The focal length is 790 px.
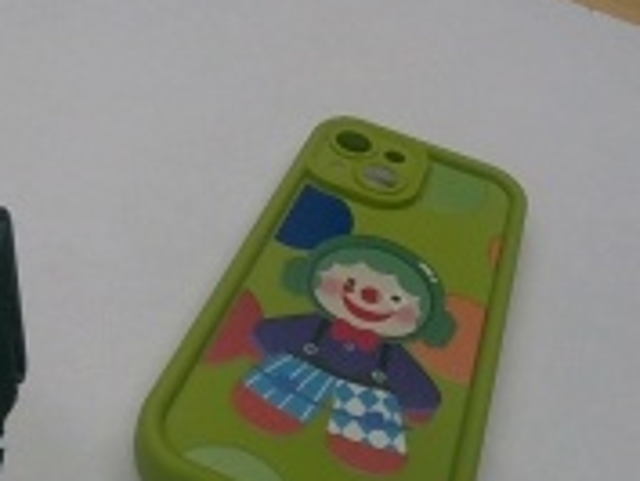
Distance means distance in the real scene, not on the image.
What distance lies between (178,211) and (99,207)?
0.079 ft

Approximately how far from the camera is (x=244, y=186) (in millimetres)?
256

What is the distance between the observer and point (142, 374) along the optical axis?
0.20 metres

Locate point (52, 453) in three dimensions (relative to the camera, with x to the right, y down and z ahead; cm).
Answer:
(-6.0, 4.8, 17.7)

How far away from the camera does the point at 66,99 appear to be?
27.1 cm

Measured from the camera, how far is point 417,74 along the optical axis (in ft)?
1.09

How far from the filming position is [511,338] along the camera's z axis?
0.761 ft

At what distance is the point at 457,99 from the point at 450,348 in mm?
147

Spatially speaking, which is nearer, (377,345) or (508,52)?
(377,345)

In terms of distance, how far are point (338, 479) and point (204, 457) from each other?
29 millimetres

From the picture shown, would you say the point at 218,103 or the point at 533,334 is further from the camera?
the point at 218,103

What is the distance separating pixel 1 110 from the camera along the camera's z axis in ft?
0.85

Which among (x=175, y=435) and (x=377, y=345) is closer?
(x=175, y=435)

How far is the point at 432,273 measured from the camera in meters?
0.23

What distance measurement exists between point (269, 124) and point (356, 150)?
0.04 metres

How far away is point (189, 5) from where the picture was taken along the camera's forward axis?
337mm

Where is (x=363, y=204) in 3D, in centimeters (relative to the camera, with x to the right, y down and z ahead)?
(1.3, -1.1, 24.4)

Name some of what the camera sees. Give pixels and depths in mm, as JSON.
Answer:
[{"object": "case", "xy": [334, 359], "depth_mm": 196}]
